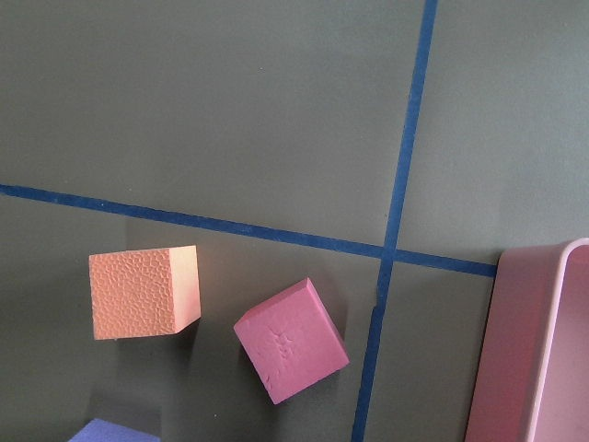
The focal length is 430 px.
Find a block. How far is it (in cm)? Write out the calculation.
Position in the image: (289, 336)
Edges: (252, 362), (331, 320)
Size in the image = √((331 - 252)² + (362 - 320)²) = 89 px
Physical size ≈ 6.2 cm
Distance = focal length · physical size / size in the image = 430 · 6.2 / 89 = 30.0 cm
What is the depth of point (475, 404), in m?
0.335
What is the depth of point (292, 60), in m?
0.356
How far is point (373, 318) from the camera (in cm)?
35.0
